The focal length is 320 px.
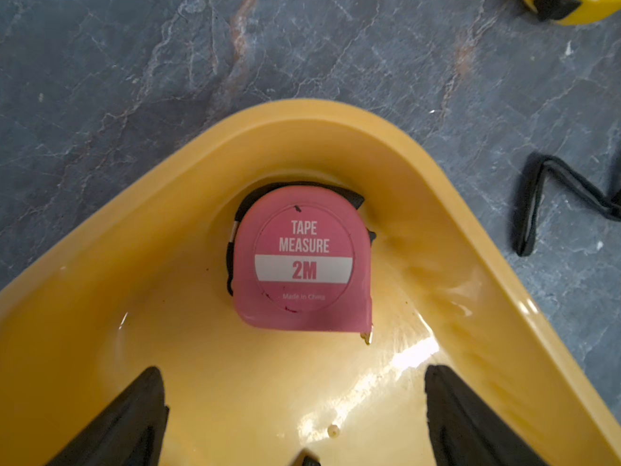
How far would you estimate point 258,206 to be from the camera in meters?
0.131

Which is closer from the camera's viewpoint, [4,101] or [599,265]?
[4,101]

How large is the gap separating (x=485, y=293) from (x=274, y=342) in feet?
0.300

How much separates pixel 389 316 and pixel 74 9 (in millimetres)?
205

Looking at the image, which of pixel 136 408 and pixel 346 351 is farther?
pixel 346 351

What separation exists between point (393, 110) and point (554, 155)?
8.2 cm

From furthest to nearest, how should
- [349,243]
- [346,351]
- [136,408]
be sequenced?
1. [346,351]
2. [349,243]
3. [136,408]

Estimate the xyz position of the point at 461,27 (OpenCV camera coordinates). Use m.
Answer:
(0.076, -0.098, 0.159)

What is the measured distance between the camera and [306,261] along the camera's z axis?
0.132 m

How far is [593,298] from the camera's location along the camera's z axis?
0.173 meters

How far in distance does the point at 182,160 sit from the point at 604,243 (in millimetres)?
205

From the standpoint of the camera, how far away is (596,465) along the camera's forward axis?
121 millimetres

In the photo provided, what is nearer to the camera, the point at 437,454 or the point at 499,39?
the point at 437,454

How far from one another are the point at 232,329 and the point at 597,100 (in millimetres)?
212

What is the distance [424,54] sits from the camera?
0.517 ft

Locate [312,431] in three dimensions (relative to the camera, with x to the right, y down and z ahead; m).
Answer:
(0.000, 0.087, 0.158)

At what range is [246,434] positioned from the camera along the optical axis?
0.155 m

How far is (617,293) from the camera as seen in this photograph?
0.175 metres

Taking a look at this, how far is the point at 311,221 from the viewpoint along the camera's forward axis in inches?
5.19

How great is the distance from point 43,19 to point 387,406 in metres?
0.240

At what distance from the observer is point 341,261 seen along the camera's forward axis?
13.3 centimetres

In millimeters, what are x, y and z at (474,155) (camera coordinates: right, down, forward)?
(82, -37, 163)

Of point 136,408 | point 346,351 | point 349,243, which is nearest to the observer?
point 136,408
